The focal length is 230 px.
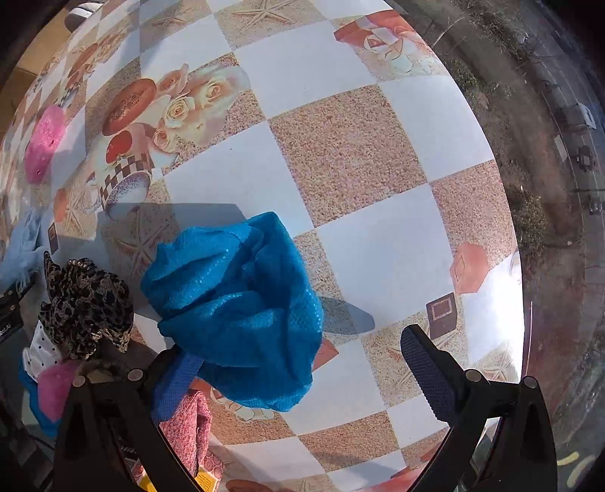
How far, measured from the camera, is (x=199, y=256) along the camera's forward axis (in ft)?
0.289

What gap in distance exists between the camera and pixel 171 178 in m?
0.101

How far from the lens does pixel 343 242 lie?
10.4cm

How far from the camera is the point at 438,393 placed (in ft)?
0.215

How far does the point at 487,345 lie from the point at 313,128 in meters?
0.165

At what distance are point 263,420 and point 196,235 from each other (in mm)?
117

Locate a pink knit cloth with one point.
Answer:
(189, 428)

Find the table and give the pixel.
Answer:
[363, 151]

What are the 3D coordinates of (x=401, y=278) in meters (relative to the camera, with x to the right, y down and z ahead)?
(0.046, 0.009, 0.105)

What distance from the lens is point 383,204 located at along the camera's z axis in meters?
0.101

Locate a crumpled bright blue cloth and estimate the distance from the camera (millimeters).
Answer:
(238, 307), 87 millimeters

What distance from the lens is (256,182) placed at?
0.334 feet

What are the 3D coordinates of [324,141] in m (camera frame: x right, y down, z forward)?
(0.009, -0.054, 0.098)

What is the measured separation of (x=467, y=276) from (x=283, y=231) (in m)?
0.100

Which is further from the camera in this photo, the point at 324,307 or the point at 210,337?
the point at 324,307

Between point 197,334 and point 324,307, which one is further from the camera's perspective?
point 324,307

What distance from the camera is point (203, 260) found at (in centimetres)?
8.8

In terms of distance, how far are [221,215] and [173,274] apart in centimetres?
3.6

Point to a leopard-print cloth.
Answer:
(87, 303)

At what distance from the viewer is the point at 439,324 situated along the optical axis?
109mm
